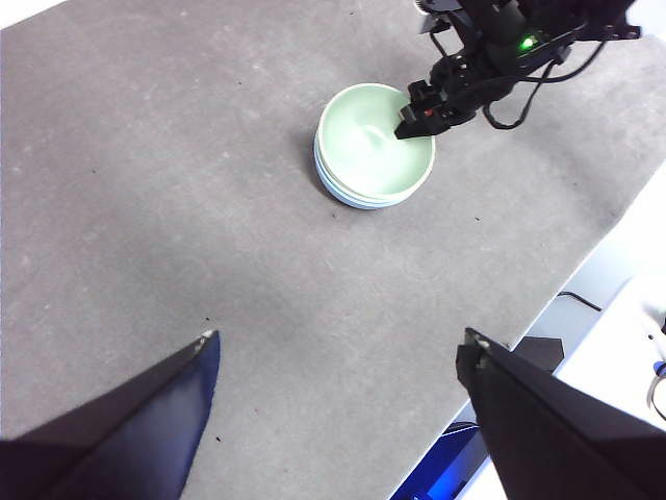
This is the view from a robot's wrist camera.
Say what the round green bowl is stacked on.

a bluish bowl or bowls

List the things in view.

A stack of bowls, a black robotic gripper with a green light, two dark gripper fingers, a grey surface and some cables are in view.

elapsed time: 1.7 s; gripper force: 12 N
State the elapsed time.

1.7 s

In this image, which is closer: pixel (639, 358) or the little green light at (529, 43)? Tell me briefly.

The little green light at (529, 43).

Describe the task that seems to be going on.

handling or stacking bowls

